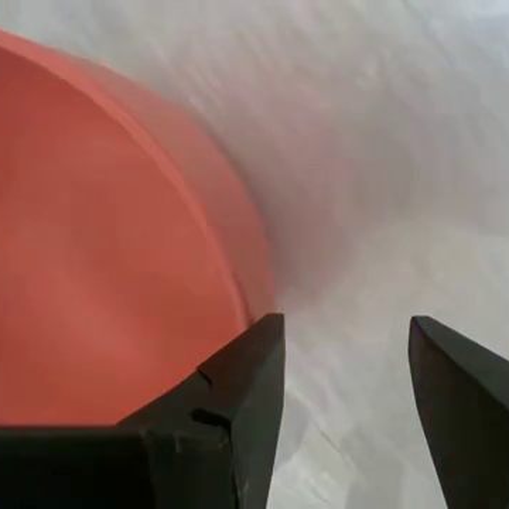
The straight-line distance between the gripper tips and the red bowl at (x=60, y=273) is 5 inches.
